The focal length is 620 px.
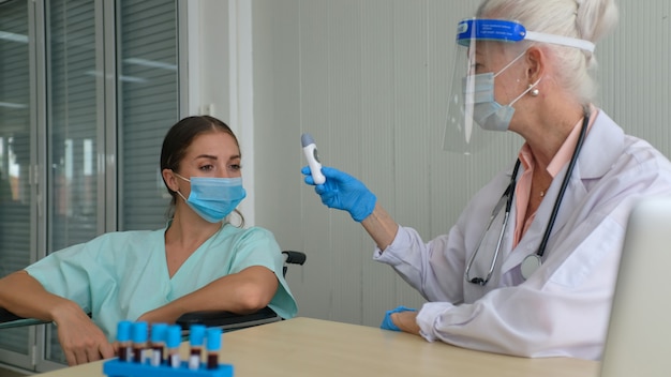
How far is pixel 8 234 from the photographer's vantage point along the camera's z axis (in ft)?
12.6

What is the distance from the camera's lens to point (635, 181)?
1159 mm

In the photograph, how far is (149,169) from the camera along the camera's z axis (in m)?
3.27

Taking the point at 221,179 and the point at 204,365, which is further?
the point at 221,179

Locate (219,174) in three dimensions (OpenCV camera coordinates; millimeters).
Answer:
(-364, -45, 1933)

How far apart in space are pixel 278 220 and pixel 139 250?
3.49ft

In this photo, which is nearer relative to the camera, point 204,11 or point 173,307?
point 173,307

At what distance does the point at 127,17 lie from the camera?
3.32 m

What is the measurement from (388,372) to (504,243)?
1.99 ft

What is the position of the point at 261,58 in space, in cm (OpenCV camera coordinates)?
(-35, -61, 291)

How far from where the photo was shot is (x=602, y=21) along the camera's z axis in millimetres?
1419

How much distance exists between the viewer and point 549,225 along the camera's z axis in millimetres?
1306

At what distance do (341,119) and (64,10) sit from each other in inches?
79.3

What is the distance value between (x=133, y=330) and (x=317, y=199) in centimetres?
212

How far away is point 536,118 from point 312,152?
20.9 inches

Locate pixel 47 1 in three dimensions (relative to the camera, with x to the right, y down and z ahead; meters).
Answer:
(-1.71, -1.11, 3.66)

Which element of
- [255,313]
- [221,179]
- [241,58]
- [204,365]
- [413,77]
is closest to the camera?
[204,365]

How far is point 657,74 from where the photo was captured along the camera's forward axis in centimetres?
183

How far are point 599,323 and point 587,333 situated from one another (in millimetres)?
31

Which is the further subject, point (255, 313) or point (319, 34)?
point (319, 34)

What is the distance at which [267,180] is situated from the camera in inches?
115

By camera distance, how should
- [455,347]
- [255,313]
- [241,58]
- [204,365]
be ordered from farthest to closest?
[241,58]
[255,313]
[455,347]
[204,365]

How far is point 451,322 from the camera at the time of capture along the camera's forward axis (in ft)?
3.74
